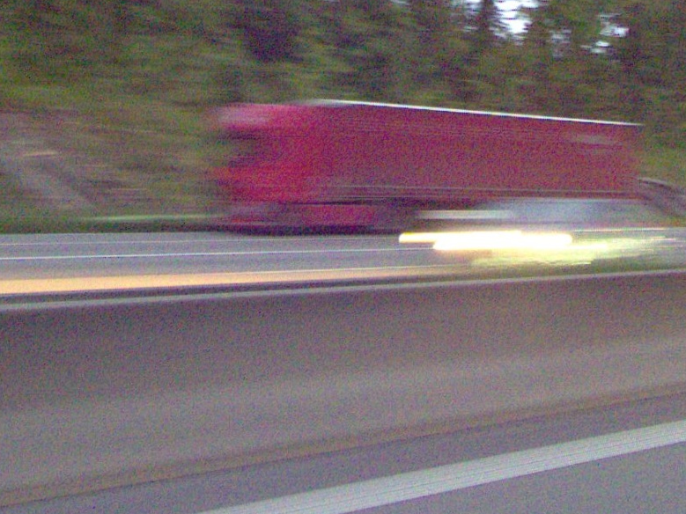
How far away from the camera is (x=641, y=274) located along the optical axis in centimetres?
781

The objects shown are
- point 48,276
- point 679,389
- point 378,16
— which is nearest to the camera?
point 679,389

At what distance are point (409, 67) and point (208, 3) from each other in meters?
18.5

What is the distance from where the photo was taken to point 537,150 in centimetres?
3086

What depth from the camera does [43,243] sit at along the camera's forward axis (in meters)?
21.2

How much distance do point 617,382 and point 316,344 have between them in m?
2.32

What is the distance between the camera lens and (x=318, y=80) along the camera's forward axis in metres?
57.1

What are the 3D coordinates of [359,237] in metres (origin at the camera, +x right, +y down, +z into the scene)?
(0.50, -0.61, 26.36)

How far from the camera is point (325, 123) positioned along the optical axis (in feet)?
87.5

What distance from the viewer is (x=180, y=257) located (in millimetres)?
18491

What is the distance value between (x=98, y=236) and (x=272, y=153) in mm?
5818

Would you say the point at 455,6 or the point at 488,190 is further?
the point at 455,6

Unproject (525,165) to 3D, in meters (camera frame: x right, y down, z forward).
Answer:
(6.40, -3.12, 30.61)

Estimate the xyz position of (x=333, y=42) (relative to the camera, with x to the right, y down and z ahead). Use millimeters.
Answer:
(-754, -15107, 62574)

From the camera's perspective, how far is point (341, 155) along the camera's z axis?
2660cm

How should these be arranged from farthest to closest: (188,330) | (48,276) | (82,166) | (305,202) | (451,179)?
(82,166)
(451,179)
(305,202)
(48,276)
(188,330)

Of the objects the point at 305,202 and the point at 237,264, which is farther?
the point at 305,202

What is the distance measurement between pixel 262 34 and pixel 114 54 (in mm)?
13539

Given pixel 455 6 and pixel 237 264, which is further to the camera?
pixel 455 6

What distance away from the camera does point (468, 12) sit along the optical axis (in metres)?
75.9

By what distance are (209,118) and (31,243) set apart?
30.3 m

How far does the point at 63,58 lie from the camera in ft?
162

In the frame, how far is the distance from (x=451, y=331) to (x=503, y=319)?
1.48 ft
